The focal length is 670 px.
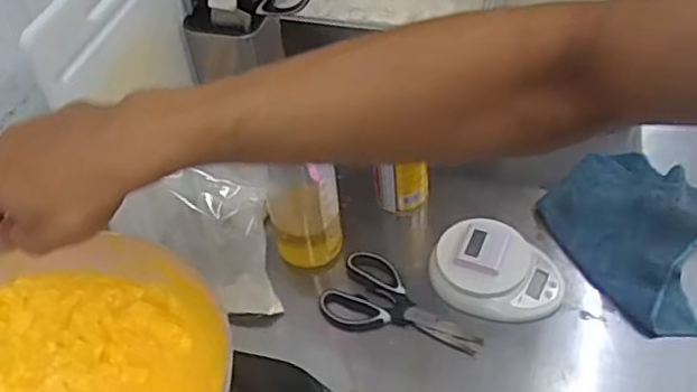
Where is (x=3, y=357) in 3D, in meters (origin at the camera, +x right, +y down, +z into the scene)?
(-0.284, 0.134, 0.549)

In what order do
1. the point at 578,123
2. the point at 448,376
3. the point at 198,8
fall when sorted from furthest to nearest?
the point at 198,8 > the point at 448,376 > the point at 578,123

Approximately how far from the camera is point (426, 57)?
1.119 feet

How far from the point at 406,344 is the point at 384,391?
6.0cm

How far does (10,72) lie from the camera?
67.1 cm

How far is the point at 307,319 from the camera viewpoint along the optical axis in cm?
79.0

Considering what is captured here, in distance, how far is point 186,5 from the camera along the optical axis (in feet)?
2.599

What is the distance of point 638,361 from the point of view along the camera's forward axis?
0.715 meters

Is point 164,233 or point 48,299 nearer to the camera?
point 48,299

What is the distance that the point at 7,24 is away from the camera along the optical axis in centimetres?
64.3

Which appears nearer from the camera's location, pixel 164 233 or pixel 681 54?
pixel 681 54

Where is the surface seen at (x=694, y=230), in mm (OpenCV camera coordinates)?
(411, 41, 792)

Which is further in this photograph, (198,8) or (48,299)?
(198,8)

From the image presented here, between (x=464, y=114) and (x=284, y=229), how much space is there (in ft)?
1.528

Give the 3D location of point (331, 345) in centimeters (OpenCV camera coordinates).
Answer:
(-2.0, 16.8, 74.9)

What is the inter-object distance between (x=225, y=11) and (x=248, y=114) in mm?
469

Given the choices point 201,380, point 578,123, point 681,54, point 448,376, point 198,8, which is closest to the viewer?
point 681,54

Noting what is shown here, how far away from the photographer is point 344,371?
726mm

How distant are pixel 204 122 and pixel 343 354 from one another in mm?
456

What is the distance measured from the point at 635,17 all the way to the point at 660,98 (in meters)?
0.042

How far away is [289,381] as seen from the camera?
637 millimetres

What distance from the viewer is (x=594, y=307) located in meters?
0.759

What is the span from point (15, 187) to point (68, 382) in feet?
0.803
